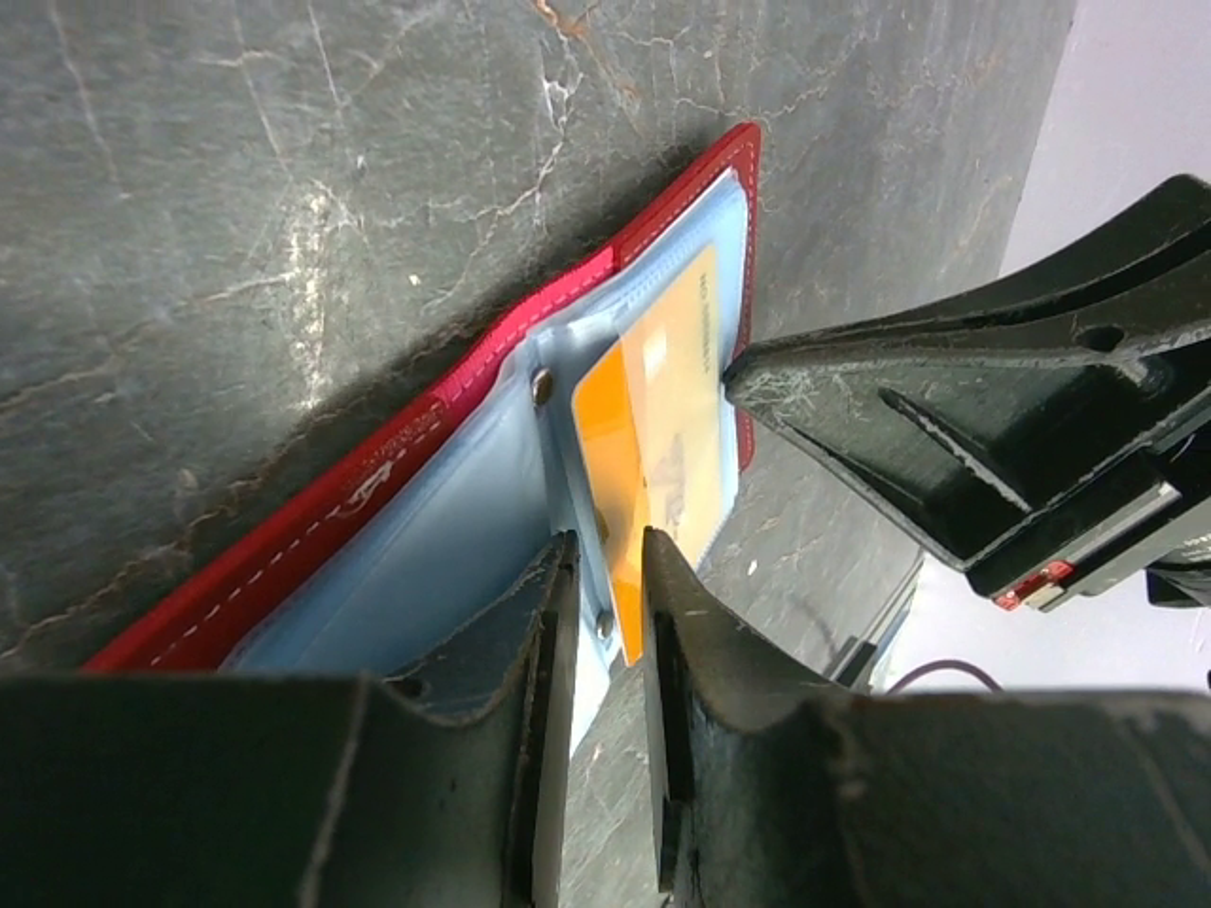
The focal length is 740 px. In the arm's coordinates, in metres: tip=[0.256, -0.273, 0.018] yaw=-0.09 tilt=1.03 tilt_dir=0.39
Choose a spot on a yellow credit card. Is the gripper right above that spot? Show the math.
Yellow credit card: at (646, 405)
Spot straight below the gripper: (602, 552)
Offset right in the image ~ 0.014 m
Offset up in the image ~ 0.027 m
Image right, in the arm's axes = (cos(yaw), sin(yaw)) = (cos(-0.09), sin(-0.09)) = (0.996, -0.090)
Image up, in the arm's axes = (-sin(yaw), cos(yaw)) = (0.090, 0.996)
Move = offset right * image right + offset up * image up = 0.014 * (0.996, -0.090) + 0.027 * (0.090, 0.996) = (0.016, 0.026) m
Goal = tip + move = (0.256, -0.273) + (0.016, 0.026) = (0.272, -0.247) m
Distance to move = sqrt(0.016**2 + 0.026**2) = 0.031 m
Lined up (within 0.02 m)? 0.031 >= 0.02, so no
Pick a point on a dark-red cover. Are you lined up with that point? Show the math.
Dark-red cover: at (192, 632)
Spot straight below the gripper: (602, 552)
Offset right in the image ~ -0.074 m
Offset up in the image ~ 0.026 m, after correcting for the viewing angle (in raw pixels, the point is below the landing spot)
Image right, in the arm's axes = (cos(yaw), sin(yaw)) = (cos(-0.09), sin(-0.09)) = (0.996, -0.090)
Image up, in the arm's axes = (-sin(yaw), cos(yaw)) = (0.090, 0.996)
Move = offset right * image right + offset up * image up = -0.074 * (0.996, -0.090) + 0.026 * (0.090, 0.996) = (-0.071, 0.033) m
Goal = tip + move = (0.256, -0.273) + (-0.071, 0.033) = (0.185, -0.240) m
Distance to move = sqrt((-0.071)**2 + 0.033**2) = 0.078 m
Lined up (within 0.02 m)? 0.078 >= 0.02, so no
